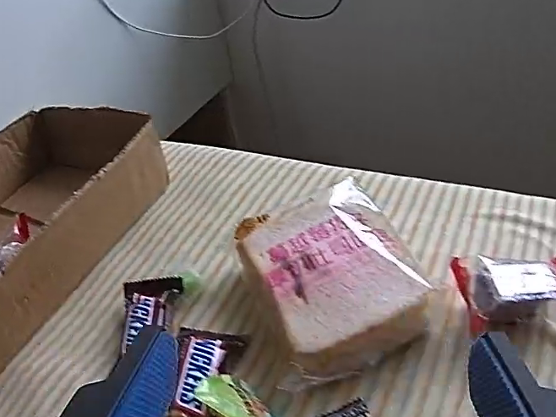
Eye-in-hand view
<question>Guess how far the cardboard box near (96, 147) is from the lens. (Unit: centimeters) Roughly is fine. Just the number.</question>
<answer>43</answer>
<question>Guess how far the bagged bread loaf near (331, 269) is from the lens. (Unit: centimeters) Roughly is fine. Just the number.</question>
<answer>27</answer>
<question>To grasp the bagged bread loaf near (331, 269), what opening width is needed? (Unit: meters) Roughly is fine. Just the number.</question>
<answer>0.08</answer>
